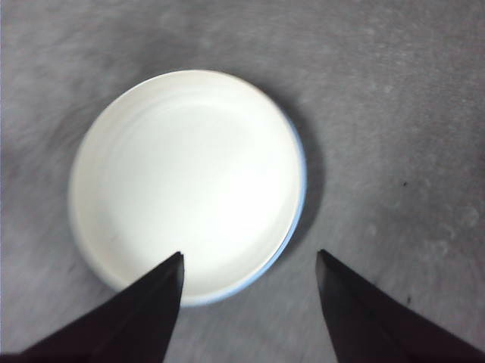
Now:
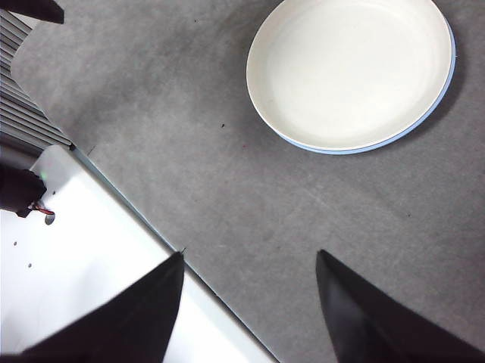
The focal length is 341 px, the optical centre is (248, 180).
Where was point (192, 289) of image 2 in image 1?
out of view
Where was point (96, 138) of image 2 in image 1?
out of view
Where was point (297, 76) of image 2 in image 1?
[143, 198]
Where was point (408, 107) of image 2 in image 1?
[268, 223]
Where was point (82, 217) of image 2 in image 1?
out of view
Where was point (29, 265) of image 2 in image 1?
out of view
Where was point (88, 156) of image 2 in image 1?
out of view
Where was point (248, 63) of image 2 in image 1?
[77, 197]
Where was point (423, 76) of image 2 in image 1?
[277, 182]
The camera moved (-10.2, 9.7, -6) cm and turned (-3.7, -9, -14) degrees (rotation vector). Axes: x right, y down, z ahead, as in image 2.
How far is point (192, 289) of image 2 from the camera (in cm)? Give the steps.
Match in image 1: out of view, so can't triangulate
Depth by eye ≈ 37.3 cm
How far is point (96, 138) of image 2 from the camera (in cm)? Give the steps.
Match in image 1: out of view, so can't triangulate
Depth by eye ≈ 49.6 cm
